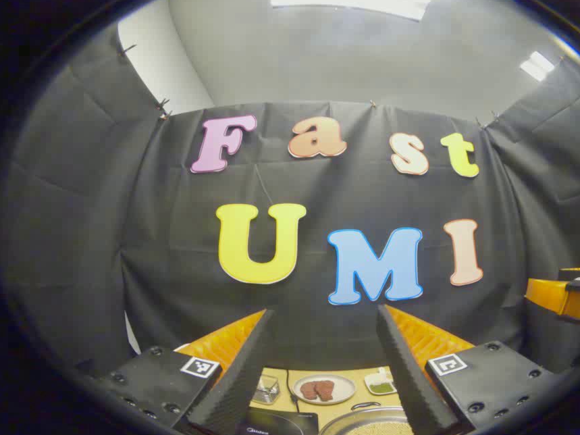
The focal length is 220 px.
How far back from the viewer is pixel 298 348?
657 mm

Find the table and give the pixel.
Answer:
(339, 411)

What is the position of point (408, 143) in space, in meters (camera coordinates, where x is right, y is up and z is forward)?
(0.568, 0.416, 0.880)

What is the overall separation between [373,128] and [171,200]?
39.58 inches

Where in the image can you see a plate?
(323, 390)

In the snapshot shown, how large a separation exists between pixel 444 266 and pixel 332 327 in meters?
0.50

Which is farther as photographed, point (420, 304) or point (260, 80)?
point (260, 80)

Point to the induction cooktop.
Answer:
(274, 432)

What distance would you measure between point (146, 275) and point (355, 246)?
87.1cm

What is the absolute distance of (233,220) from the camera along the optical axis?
0.79 m

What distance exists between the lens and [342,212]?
0.78 m

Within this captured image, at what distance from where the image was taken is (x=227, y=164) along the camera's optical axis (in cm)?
89.7

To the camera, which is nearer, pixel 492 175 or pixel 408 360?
pixel 408 360

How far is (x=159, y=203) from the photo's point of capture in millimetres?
836

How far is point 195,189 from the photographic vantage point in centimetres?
84.9

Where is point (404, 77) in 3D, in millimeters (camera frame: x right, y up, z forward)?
(1101, 1661, 1540)

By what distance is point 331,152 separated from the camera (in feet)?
2.94

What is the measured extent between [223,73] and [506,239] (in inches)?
118.65

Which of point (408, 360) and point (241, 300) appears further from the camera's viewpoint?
point (241, 300)

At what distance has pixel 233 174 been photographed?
871mm
